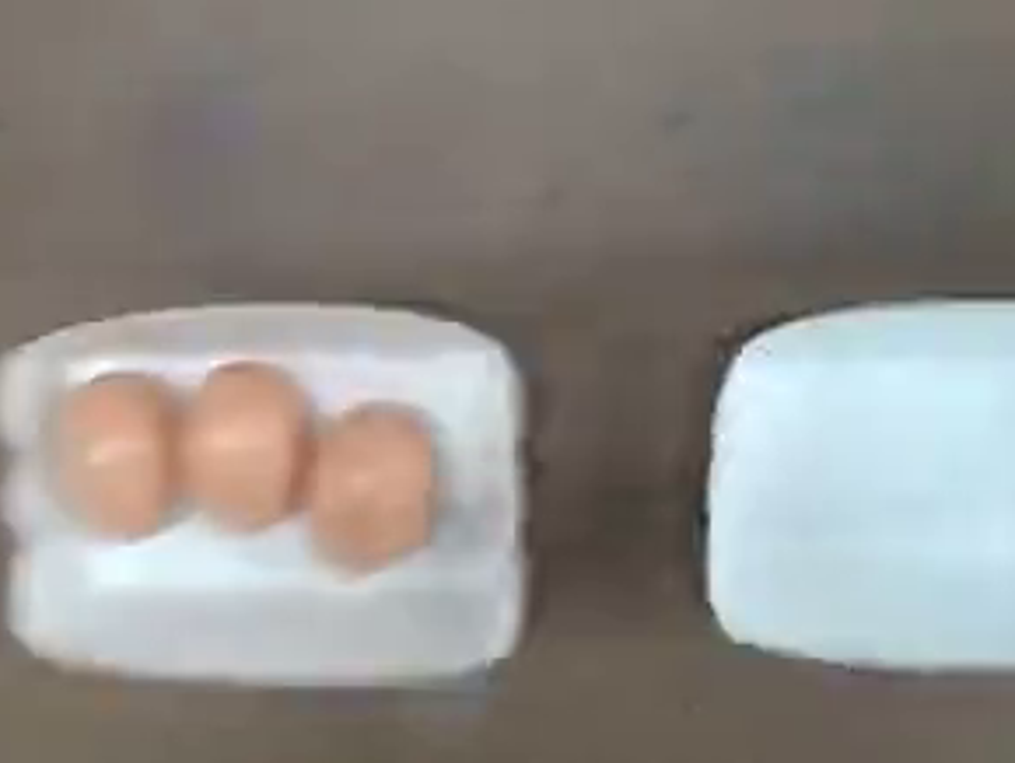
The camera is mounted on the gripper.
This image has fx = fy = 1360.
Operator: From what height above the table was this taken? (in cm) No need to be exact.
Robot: 46cm.
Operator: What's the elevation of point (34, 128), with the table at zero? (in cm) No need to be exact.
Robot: 0cm.
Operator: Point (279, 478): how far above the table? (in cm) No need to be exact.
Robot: 3cm.
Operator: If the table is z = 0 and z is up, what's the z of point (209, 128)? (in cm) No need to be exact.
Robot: 0cm.
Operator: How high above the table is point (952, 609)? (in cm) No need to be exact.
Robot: 3cm.
